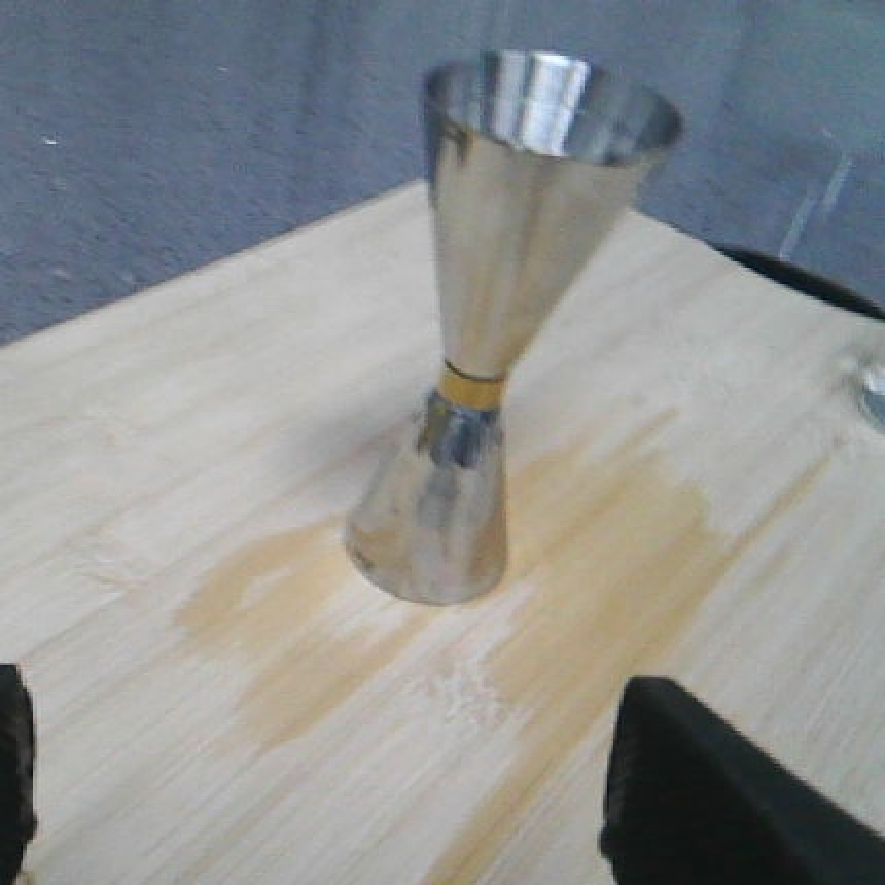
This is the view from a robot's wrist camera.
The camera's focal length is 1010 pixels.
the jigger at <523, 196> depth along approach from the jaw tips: 3 in
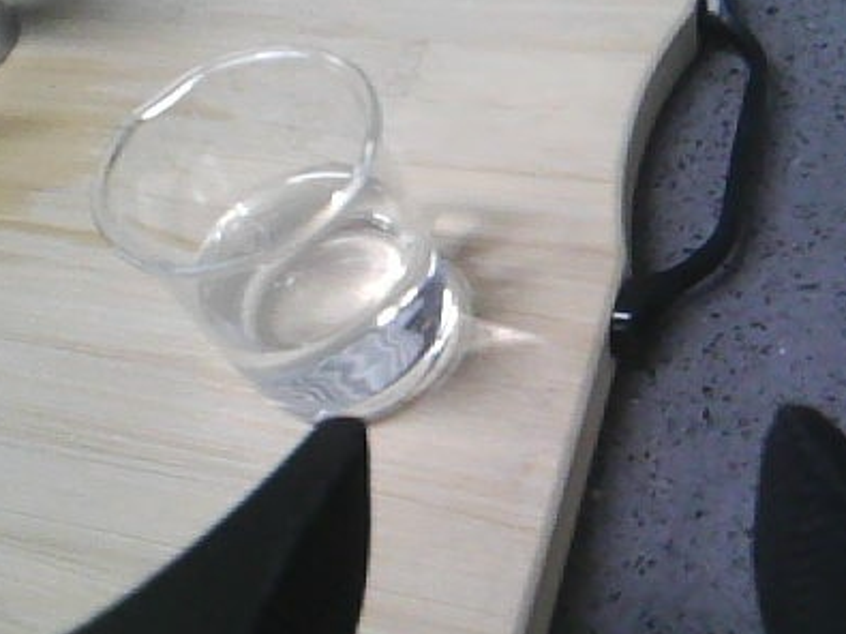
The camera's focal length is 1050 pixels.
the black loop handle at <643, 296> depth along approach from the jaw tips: 4 in
